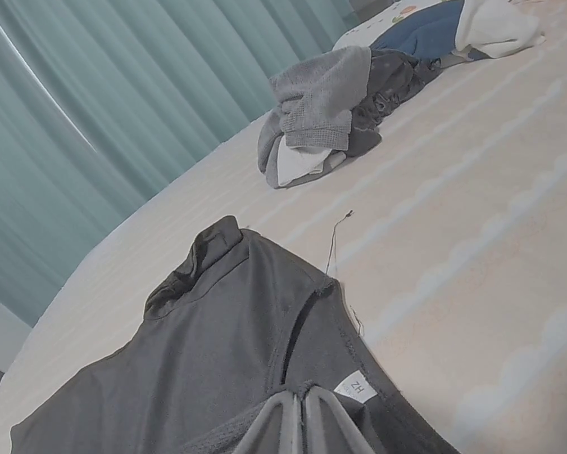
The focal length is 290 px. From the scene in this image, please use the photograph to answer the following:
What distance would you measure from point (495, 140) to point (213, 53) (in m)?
1.492

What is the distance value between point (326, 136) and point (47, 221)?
2018 mm

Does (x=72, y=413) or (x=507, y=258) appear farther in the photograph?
(x=72, y=413)

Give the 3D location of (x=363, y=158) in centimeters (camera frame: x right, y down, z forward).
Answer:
(10.0, -8.6, 35.3)

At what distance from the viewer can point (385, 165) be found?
1.022ft

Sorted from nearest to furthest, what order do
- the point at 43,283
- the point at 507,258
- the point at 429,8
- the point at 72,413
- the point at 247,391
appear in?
the point at 507,258 < the point at 247,391 < the point at 72,413 < the point at 429,8 < the point at 43,283

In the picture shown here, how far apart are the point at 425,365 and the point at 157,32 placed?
1696mm

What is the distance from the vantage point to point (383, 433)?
109 mm

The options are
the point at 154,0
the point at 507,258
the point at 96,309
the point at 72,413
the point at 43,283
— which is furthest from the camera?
the point at 43,283

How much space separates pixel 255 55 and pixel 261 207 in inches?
51.77

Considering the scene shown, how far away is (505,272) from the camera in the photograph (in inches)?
5.56

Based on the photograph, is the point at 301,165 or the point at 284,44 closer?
the point at 301,165

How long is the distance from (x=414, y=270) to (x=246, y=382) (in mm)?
141

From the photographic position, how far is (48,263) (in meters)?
1.716

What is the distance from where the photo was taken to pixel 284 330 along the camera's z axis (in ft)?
0.675

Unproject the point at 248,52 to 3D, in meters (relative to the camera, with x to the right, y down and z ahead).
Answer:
(-0.187, -0.900, 1.379)

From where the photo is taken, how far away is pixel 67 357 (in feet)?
1.501

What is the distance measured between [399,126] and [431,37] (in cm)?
20.3

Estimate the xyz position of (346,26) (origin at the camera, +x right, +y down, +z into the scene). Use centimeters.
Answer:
(34.7, -112.6, 143.2)

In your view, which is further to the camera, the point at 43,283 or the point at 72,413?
the point at 43,283

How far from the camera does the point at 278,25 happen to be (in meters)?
1.373

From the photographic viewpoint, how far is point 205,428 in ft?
0.572

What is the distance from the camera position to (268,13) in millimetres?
1325
